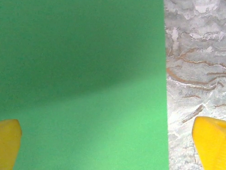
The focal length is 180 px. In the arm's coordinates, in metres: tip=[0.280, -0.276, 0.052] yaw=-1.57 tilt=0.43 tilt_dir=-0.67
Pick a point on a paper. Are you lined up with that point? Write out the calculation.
Paper: at (59, 41)
Where the gripper would land: (91, 104)
Gap right in the image ~ -0.020 m
Gap up in the image ~ 0.045 m
Image right, in the arm's axes = (cos(yaw), sin(yaw)) = (cos(-1.57), sin(-1.57)) = (0.001, -1.000)
Image up, in the arm's axes = (-sin(yaw), cos(yaw)) = (1.000, 0.001)
Move = gap right * image right + gap up * image up = -0.020 * (0.001, -1.000) + 0.045 * (1.000, 0.001) = (0.045, 0.020) m
New position = tip + move = (0.280, -0.276) + (0.045, 0.020) = (0.325, -0.256) m
Length of the move = sqrt(0.045**2 + 0.020**2) = 0.049 m
Lined up (within 0.02 m)? 0.049 >= 0.02, so no
